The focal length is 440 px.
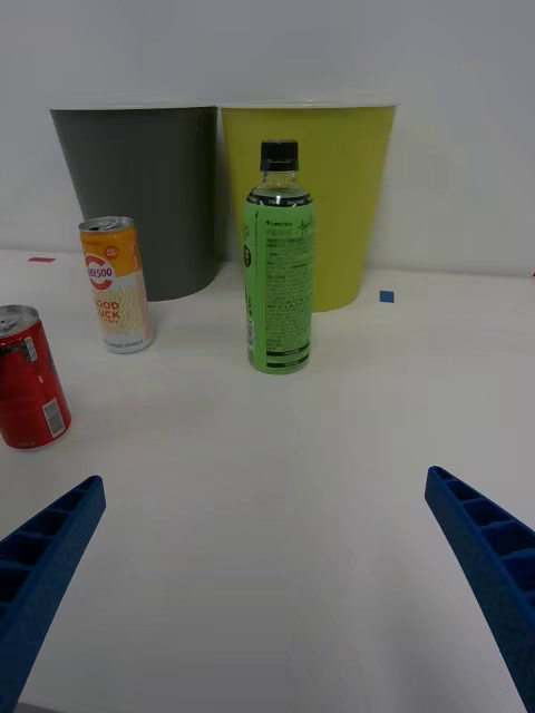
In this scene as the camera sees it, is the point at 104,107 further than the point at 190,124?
Yes

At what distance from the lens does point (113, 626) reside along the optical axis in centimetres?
23.1

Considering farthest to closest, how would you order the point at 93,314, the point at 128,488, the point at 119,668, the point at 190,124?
the point at 93,314, the point at 190,124, the point at 128,488, the point at 119,668

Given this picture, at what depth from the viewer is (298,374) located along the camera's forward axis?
433 millimetres

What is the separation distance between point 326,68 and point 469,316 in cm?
36.6

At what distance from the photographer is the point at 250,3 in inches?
20.97

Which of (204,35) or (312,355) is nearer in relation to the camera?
(312,355)

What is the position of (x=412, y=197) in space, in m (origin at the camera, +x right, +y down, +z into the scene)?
(0.210, -0.229, 0.623)

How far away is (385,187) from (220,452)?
471mm

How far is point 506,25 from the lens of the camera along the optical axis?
0.505 m

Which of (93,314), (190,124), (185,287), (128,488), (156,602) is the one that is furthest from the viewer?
(185,287)

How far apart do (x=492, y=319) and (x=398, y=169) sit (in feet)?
0.806

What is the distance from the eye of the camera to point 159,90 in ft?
1.974

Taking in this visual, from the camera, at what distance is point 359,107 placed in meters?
0.418

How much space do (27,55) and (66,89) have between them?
6.2 cm

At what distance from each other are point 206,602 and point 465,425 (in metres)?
0.250

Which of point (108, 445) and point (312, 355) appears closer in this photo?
point (108, 445)

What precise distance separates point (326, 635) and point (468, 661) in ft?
0.232

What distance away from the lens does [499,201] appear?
60.5cm

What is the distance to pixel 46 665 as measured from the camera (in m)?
0.216

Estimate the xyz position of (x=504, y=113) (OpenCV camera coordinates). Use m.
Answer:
(0.303, -0.311, 0.550)

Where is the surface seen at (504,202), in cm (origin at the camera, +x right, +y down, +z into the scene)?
(33.3, -21.7, 60.5)

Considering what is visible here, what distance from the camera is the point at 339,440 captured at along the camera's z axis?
352mm
